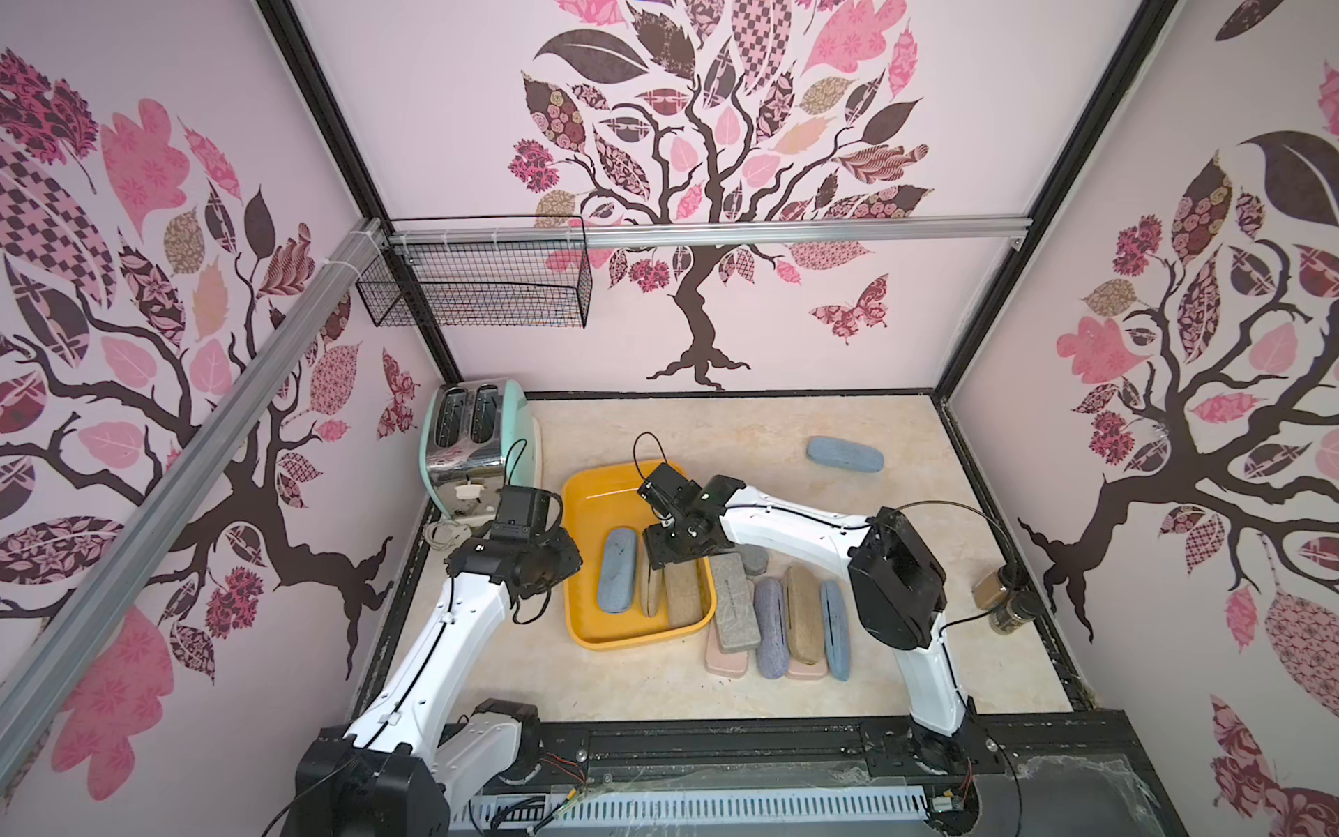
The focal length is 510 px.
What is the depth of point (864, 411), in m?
1.210
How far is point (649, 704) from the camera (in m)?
0.804
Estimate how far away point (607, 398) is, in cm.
125.5
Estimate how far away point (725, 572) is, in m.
0.876
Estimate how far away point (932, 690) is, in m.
0.598
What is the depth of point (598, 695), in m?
0.814
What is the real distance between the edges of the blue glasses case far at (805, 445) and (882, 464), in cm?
16.3
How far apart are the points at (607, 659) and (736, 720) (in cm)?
22.9
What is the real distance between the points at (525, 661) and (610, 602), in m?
0.167
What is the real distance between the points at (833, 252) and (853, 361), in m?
0.305
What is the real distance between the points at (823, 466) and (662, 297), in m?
0.504
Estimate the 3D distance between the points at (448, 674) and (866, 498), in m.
0.851
